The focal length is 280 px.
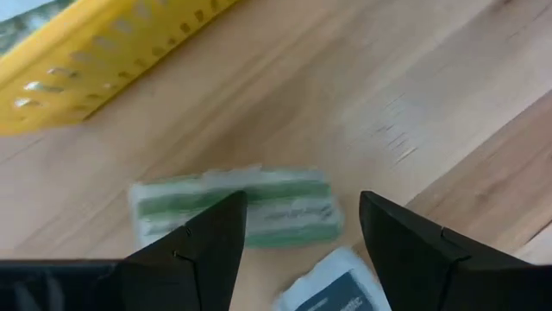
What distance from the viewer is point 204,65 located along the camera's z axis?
11.5 centimetres

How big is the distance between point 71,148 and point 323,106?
0.106 meters

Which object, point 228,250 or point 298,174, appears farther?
point 298,174

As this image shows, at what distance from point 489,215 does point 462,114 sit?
4.3 centimetres

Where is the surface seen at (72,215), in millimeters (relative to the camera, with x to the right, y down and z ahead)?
(-86, 24, 115)

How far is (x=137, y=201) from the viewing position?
114mm

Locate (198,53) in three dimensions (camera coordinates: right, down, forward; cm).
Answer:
(-3.3, -4.3, 11.5)

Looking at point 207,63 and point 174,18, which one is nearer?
point 174,18

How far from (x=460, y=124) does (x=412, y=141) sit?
0.021 meters

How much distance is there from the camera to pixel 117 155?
11.5 centimetres

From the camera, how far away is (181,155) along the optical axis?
0.377ft

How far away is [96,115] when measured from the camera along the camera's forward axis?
115mm

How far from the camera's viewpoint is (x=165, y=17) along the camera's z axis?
88 millimetres

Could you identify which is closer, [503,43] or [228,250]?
[228,250]

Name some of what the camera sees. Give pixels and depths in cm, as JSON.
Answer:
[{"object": "green-and-white strip", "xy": [285, 200], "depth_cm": 11.2}]

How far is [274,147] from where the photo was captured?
0.376 feet

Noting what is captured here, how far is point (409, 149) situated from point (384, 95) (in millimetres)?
25

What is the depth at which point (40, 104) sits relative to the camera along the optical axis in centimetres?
8.4
